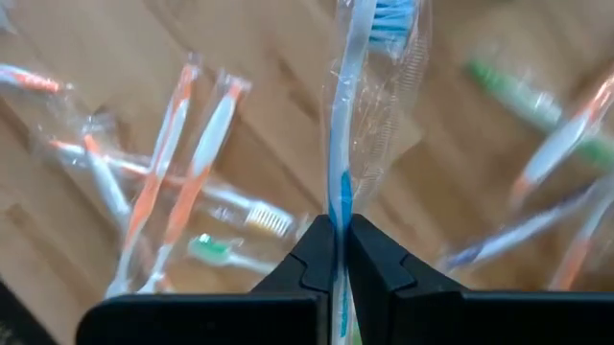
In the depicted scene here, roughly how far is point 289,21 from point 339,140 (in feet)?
0.51

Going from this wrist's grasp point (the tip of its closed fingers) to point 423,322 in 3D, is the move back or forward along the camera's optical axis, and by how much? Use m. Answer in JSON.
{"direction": "back", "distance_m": 0.063}

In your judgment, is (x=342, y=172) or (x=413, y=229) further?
(x=413, y=229)

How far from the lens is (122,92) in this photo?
22.2cm

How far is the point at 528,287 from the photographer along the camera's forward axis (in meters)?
0.22

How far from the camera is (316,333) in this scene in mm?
35

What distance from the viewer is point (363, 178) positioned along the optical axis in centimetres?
22.4

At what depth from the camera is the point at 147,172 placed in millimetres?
214

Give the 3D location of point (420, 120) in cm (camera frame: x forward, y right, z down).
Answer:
(22.1, 7.6, -3.7)

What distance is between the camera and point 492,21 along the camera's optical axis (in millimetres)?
216

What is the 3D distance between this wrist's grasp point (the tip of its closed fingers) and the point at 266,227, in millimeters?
121

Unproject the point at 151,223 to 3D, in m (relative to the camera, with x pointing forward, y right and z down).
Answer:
(0.210, -0.110, 0.035)

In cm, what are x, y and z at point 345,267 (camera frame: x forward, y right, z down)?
(9.5, 1.0, 2.9)

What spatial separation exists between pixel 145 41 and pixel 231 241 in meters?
0.16

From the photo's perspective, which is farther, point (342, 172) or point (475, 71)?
point (475, 71)

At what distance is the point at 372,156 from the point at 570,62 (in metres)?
0.15

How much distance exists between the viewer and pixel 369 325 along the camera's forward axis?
7.3 cm

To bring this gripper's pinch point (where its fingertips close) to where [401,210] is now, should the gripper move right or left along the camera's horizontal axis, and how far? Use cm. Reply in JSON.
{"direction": "right", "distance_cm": 5.3}

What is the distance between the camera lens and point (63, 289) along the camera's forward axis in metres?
0.23

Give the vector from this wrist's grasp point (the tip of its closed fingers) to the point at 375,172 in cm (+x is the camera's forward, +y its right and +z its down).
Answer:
(11.5, 3.4, -1.8)

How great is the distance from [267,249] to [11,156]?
0.20 metres

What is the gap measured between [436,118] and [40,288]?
12.63 inches

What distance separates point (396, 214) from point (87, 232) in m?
0.23

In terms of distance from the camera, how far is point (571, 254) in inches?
8.56

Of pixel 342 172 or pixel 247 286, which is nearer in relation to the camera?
pixel 342 172
